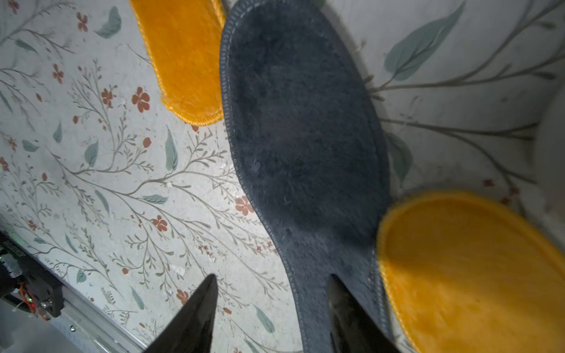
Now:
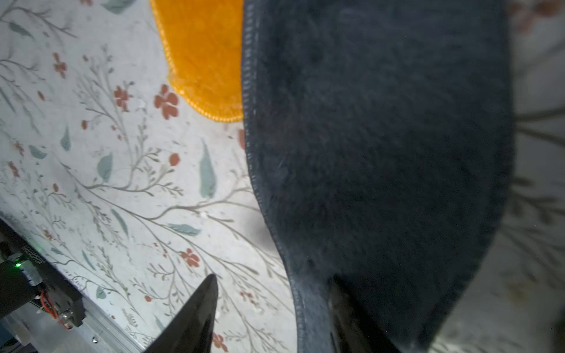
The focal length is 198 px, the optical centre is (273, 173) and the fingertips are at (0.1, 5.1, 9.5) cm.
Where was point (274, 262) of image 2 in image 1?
[220, 215]
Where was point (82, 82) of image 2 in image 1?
[76, 86]
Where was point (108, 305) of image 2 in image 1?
[87, 288]
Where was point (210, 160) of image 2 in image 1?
[172, 141]
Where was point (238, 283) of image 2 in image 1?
[196, 238]
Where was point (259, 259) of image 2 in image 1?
[210, 214]
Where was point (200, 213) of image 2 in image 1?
[167, 183]
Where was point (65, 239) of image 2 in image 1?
[49, 226]
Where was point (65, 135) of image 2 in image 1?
[58, 129]
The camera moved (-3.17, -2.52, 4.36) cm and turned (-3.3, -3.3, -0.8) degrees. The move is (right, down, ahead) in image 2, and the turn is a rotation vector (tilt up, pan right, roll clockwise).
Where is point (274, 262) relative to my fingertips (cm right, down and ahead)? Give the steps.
Match in image 1: (220, 215)
Lens distortion: small
Without the rotation = (220, 215) rotated by (3.3, 3.3, 0.8) degrees = (232, 202)
Parallax in y = 202 − 262 = -60 px
Pixels from centre = 202 − 173 = 29 px
Depth = (focal length × move down − pixels from centre × move ahead) / parallax = (198 × (-2.52) − 29 × 4.36) / (-60) = (-498.96 − 126.44) / (-60) = -625.4 / (-60) = 10.4 cm
Right of the camera ≈ 0.1 cm
Down from the camera ≈ 4.4 cm
Offset = (right, down, depth) − fingertips = (0.1, 4.4, 10.4) − (0.1, 5.1, 9.5) = (0.0, -0.7, 0.9) cm
Between the fingers? maybe
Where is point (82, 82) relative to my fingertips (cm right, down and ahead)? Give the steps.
Match in image 1: (76, 86)
Lens distortion: small
Without the rotation = (76, 86) rotated by (3.3, 3.3, 0.8) degrees = (94, 75)
Parallax in x = 94 − 82 = 12 px
Pixels from centre = 94 − 273 = -179 px
Depth = (focal length × move right − pixels from centre × move ahead) / parallax = (198 × (-3.17) − (-179) × 4.36) / 12 = (-627.66 − (-780.44)) / 12 = 152.78 / 12 = 12.7 cm
Right of the camera ≈ -12.3 cm
Down from the camera ≈ -5.4 cm
Offset = (right, down, depth) − fingertips = (-12.3, -5.4, 12.7) − (0.1, 5.1, 9.5) = (-12.4, -10.5, 3.2) cm
Between the fingers? no
